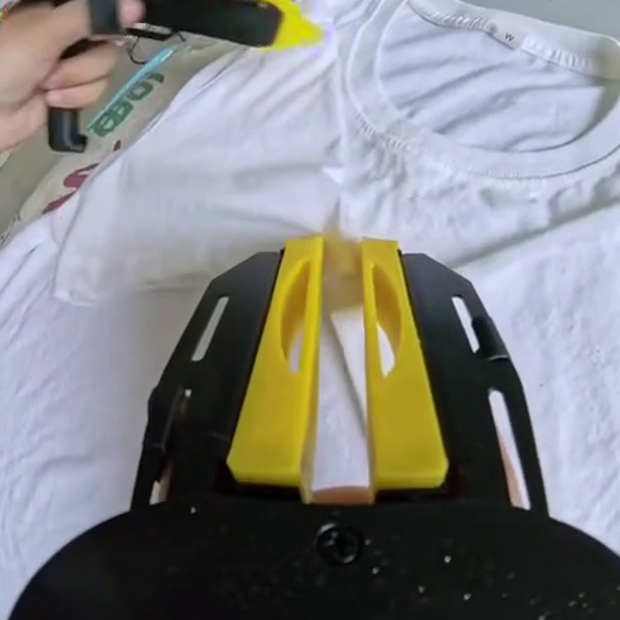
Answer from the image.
Compute the depth of point (76, 374) in camera coordinates. No need to be exact. Answer in a sentence.
Relative to the camera, point (76, 374) sits at a depth of 21 cm.
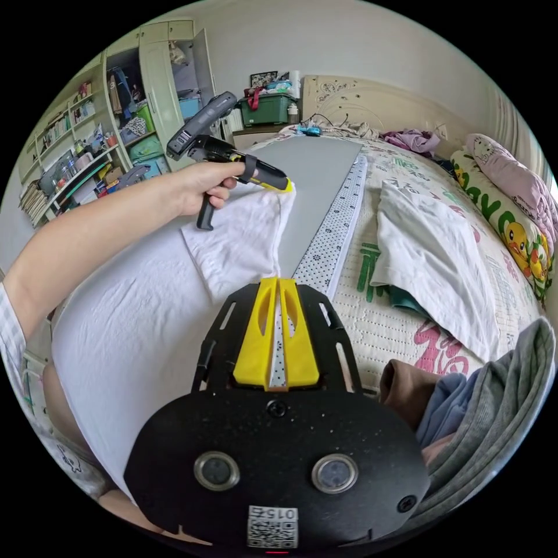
Compute the depth of point (158, 221) in camera coordinates. No need to be exact. Answer in a sentence.
Relative to the camera, point (158, 221) sits at a depth of 17 cm.
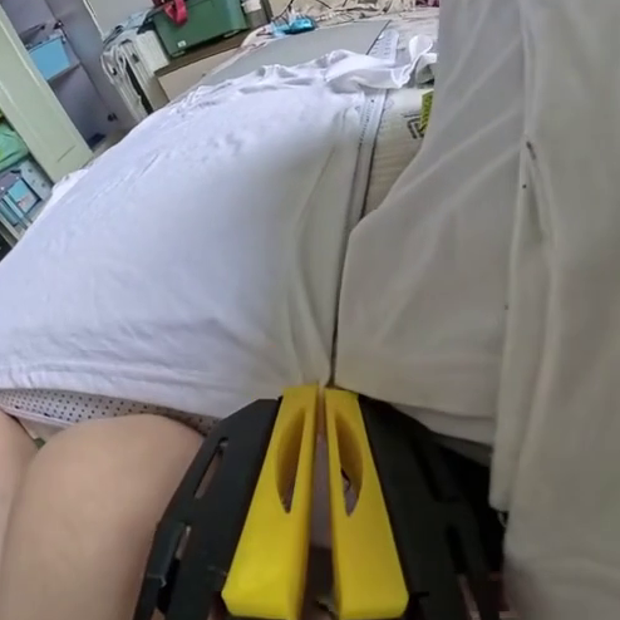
Compute the depth of point (93, 182) in camera coordinates. No need to be exact. Answer in a sentence.
Relative to the camera, point (93, 182) sits at a depth of 46 cm.
